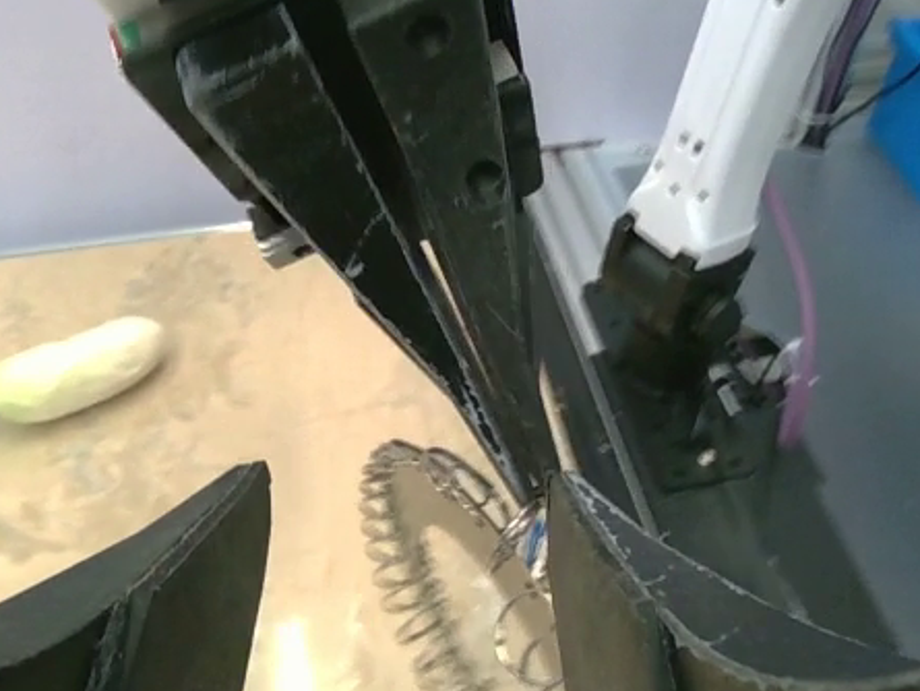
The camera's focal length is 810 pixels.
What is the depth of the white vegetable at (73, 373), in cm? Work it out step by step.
Physical span: about 5.0 cm
Opposite edges: (62, 339), (85, 406)
Span in pixels = sqrt((85 - 62)^2 + (406 - 339)^2) = 71 px
Depth = focal length * physical span / span in pixels = 810 * 5.0 / 71 = 57.0 cm
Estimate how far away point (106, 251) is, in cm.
71.9
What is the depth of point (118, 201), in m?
0.756
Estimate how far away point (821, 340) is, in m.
0.630
